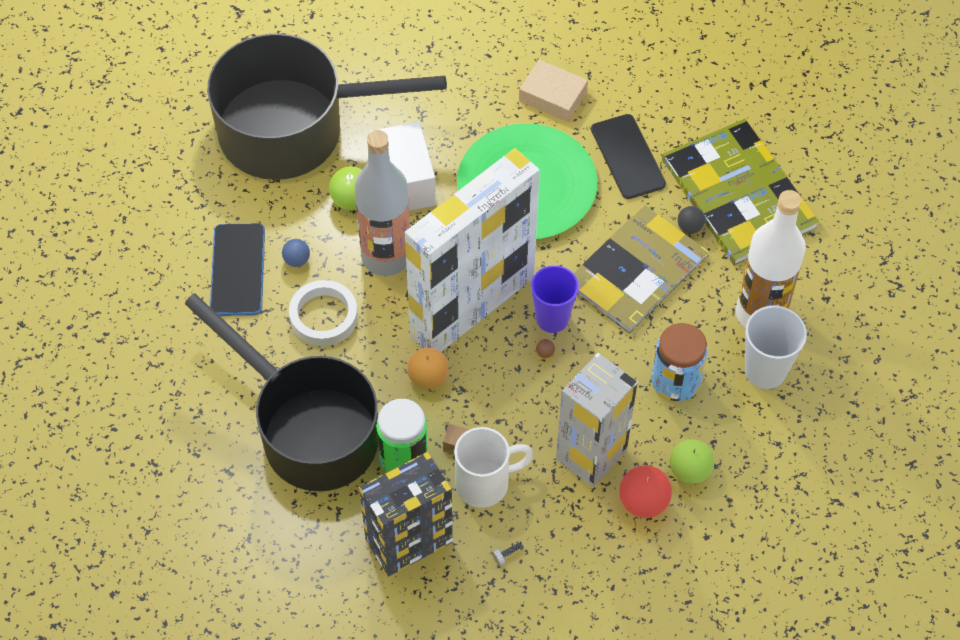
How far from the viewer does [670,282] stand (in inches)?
113.29

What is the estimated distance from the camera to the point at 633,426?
2771 mm

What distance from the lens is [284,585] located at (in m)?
2.64

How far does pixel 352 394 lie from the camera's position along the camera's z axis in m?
2.78

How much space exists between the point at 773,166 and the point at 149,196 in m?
0.97

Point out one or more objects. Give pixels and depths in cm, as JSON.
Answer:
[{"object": "book", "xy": [733, 185], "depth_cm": 296.3}, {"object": "jar", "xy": [401, 433], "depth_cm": 262.9}]

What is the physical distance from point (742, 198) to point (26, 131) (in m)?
1.13

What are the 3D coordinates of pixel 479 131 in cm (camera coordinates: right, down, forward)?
(-0.1, -29.8, 303.4)

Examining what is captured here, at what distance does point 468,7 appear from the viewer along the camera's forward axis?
3.16 m

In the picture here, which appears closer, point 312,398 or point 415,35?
point 312,398

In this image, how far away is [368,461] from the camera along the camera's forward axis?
8.920 ft

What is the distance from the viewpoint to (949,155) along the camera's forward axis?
3.01m

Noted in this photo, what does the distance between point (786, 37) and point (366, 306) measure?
0.84 meters

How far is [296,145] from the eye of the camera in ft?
9.57

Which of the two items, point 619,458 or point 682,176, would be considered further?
point 682,176

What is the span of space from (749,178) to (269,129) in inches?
29.77

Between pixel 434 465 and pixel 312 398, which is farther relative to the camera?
pixel 312 398

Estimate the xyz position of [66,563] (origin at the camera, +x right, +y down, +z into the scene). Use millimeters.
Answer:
(-573, 337, 2660)
